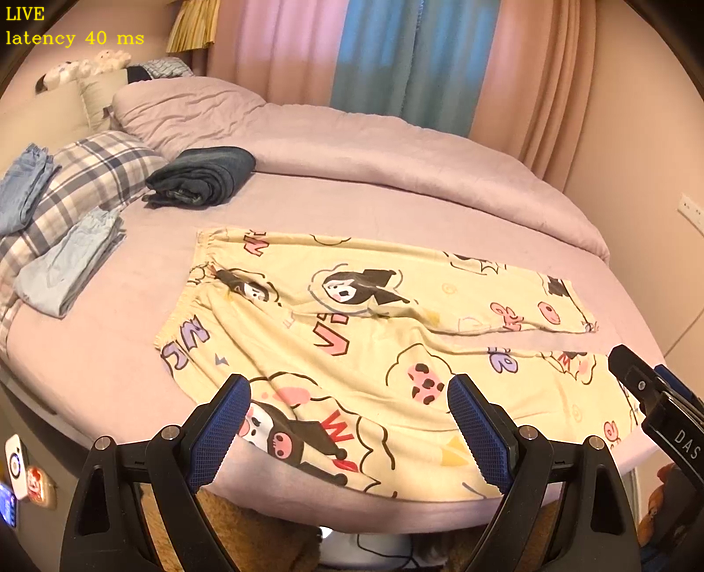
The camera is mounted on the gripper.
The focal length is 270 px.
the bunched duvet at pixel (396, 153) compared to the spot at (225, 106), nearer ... The bunched duvet at pixel (396, 153).
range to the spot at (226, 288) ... 320 mm.
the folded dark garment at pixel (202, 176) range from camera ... 456 mm.
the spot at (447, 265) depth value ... 443 mm.
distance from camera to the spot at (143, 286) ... 314 mm.
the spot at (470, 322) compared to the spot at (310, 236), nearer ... The spot at (470, 322).
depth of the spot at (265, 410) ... 212 mm.
